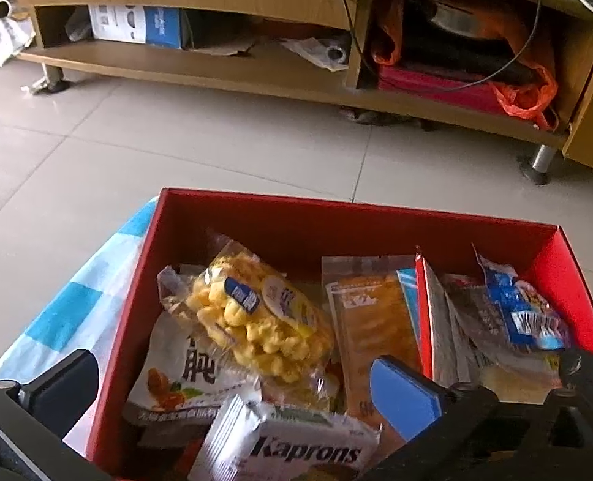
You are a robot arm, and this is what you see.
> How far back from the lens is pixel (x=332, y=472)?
18.9 centimeters, roughly.
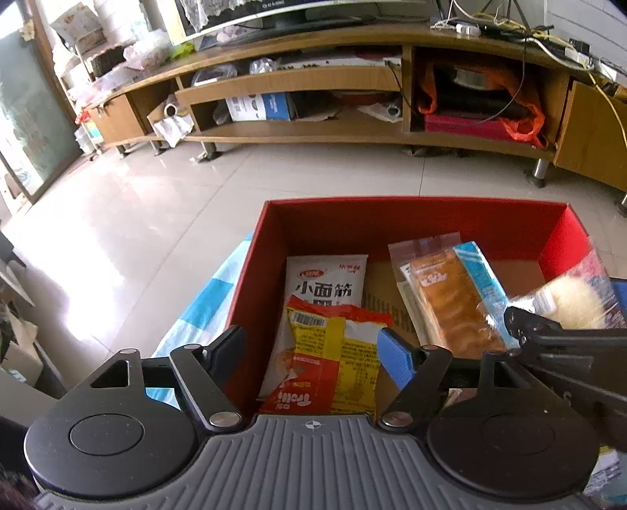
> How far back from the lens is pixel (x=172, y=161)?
107.5 centimeters, roughly.
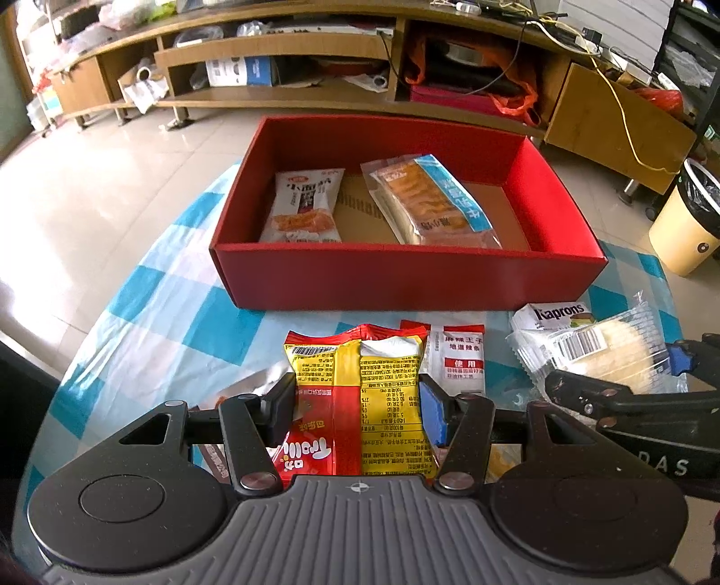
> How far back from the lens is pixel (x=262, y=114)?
90.5 centimeters, roughly.
